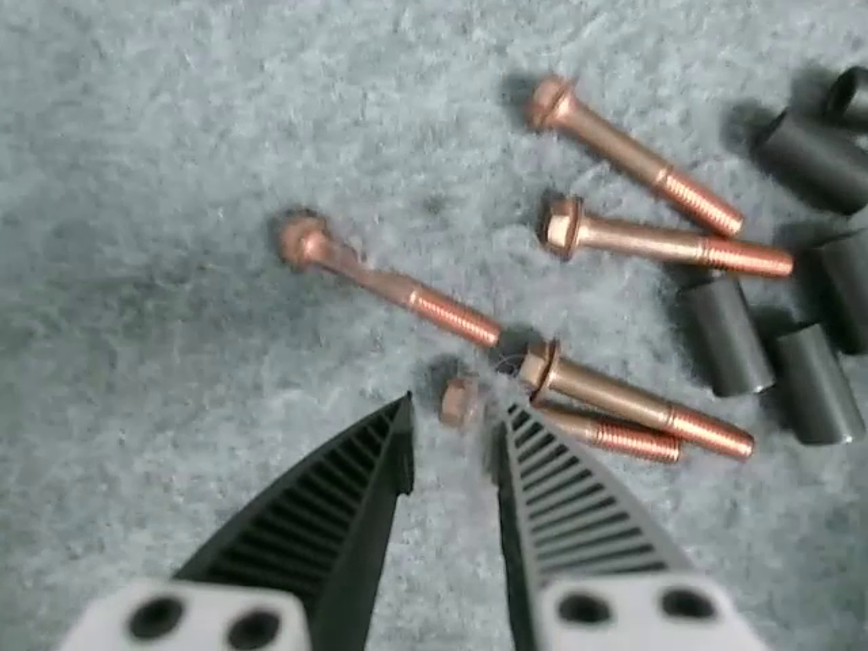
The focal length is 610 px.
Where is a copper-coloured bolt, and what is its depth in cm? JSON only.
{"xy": [571, 227], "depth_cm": 18.0}
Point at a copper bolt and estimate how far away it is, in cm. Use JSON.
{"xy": [556, 107], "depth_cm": 18.1}
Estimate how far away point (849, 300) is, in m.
0.173
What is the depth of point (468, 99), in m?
0.195
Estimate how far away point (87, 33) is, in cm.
20.6
